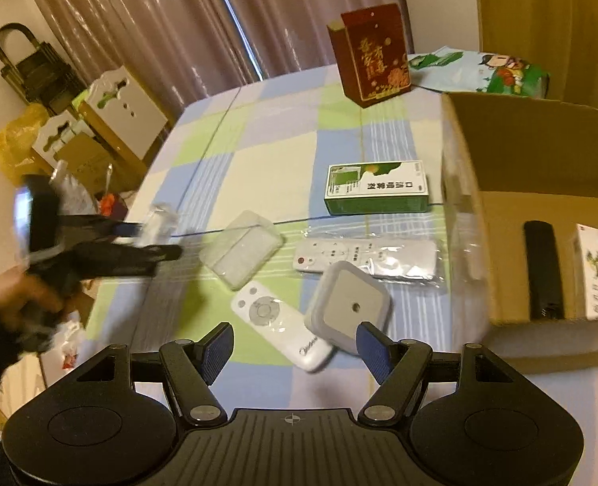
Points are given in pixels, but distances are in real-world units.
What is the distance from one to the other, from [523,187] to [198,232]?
0.419 metres

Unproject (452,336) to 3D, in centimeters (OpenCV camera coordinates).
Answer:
(12.7, 7.5, 21.3)

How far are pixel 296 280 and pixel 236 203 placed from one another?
16.0 centimetres

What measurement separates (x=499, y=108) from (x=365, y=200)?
0.173 metres

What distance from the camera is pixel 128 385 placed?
0.193ft

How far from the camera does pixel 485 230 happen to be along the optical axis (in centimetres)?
13.5

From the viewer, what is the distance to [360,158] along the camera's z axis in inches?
15.00

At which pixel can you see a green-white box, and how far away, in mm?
(376,188), 307 mm

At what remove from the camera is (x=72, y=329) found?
72.6cm

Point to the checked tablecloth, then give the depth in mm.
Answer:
(253, 148), 469 mm

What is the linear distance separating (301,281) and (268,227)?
9.1 cm

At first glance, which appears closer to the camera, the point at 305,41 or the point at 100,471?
the point at 100,471

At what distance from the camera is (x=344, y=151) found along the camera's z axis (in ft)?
1.308

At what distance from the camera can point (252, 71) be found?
137.5cm

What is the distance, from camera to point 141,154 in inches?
41.39

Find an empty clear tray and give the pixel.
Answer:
[241,251]

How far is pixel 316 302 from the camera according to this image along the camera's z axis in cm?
22.0

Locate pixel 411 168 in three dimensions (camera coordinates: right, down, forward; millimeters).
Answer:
(125, -84, 309)

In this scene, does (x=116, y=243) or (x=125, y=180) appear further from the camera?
(x=125, y=180)

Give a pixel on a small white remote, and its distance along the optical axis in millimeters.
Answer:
(273, 319), 268 millimeters

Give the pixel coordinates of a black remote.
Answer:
(542,271)

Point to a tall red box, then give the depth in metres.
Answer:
[373, 57], 0.384 metres
